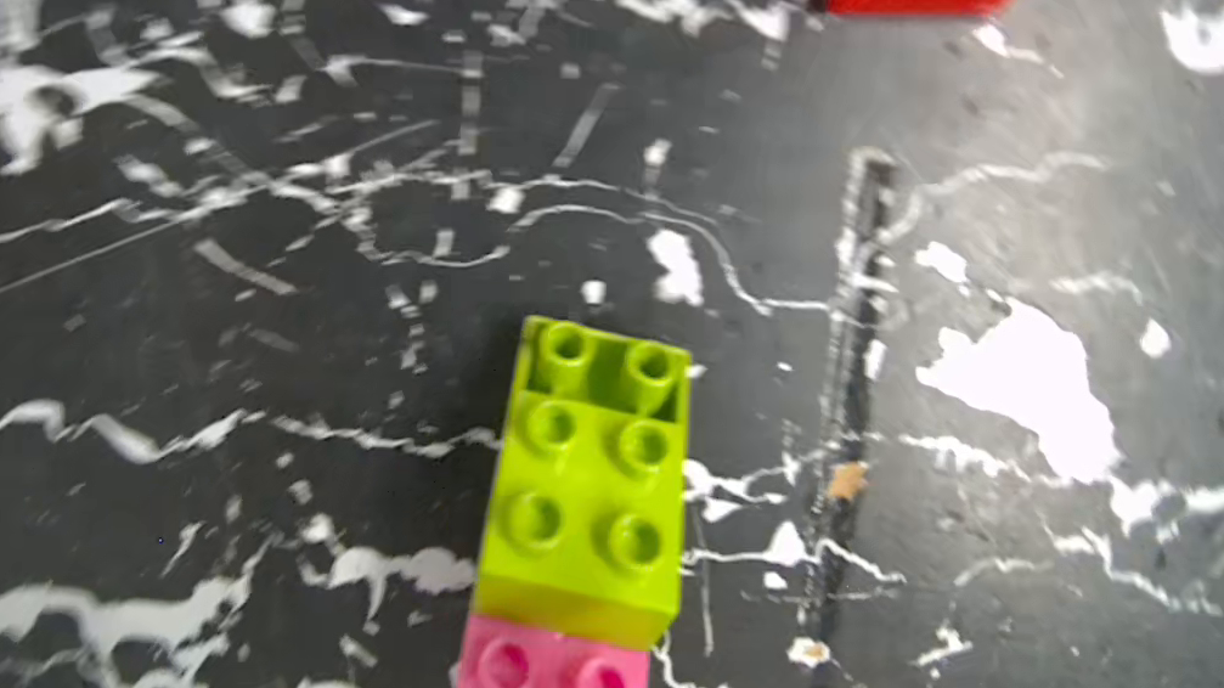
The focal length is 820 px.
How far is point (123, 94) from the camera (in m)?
0.163
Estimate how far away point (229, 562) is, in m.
0.166
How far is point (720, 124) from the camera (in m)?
0.162
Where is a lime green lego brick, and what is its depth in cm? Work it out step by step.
Pixel: (580, 552)
Endpoints: (497, 466), (683, 500)
Apparent span = √((683 − 497)² + (500 − 466)²) = 189 px
Real span ≈ 3.0 cm
Depth = focal length × real span ÷ apparent span = 820 × 3.0 ÷ 189 = 13.0 cm
